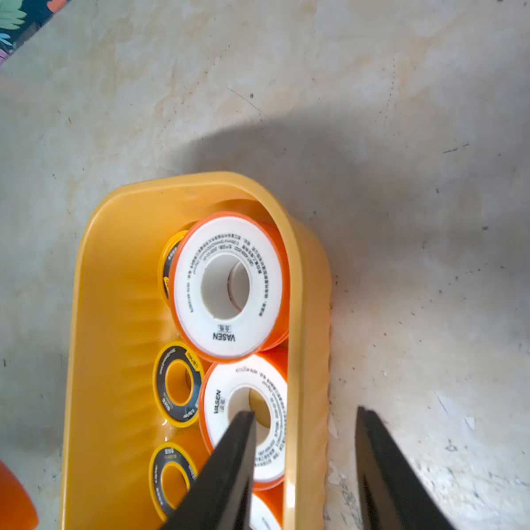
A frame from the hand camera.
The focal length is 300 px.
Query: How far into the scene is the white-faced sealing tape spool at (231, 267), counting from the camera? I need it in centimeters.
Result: 15.9 cm from the camera.
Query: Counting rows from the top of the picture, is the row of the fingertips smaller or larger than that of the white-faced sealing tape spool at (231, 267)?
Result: The row number is larger for the fingertips.
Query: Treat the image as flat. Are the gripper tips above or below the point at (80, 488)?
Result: In the image, the gripper tips are above the point at (80, 488).
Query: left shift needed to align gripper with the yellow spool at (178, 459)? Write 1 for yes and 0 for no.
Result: 1
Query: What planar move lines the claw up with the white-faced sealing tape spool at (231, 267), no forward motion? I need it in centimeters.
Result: 3.4 cm left and 1.3 cm up should do it.
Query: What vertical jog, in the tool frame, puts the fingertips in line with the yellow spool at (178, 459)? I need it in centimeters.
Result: The up/down move of the end effector in its own frame that lines it up with the yellow spool at (178, 459) is 11.5 cm down.
